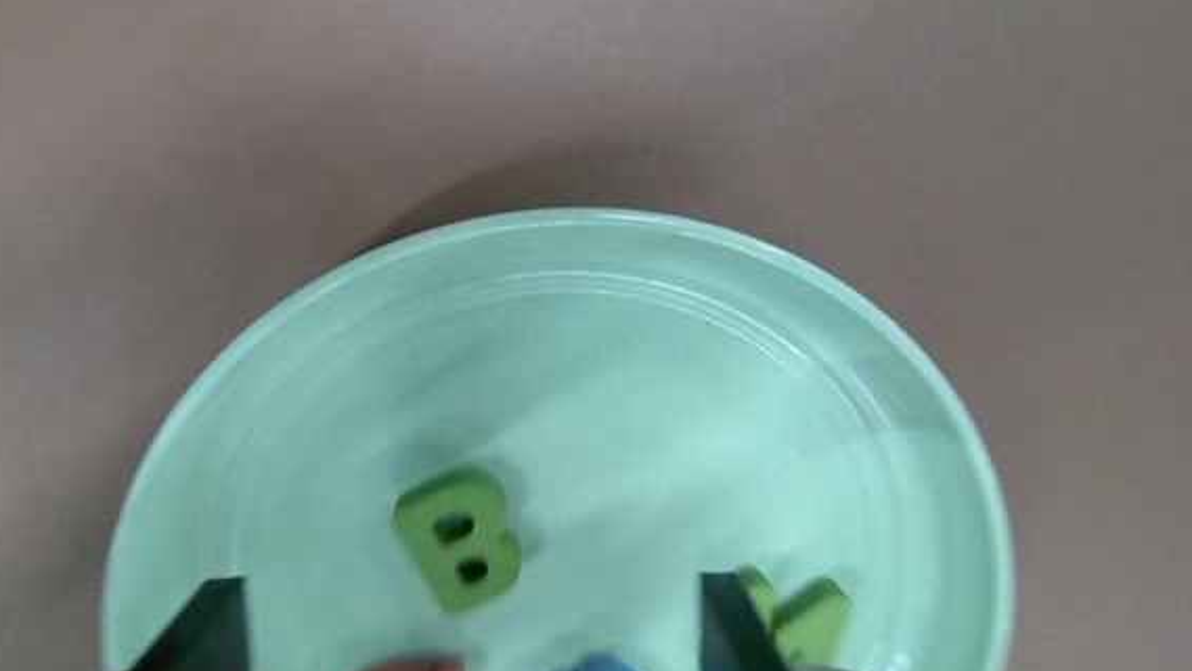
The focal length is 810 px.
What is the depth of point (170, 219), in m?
0.174
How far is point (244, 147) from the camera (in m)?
0.171
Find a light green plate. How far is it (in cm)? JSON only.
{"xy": [681, 403], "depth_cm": 18.8}
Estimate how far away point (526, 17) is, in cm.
16.8
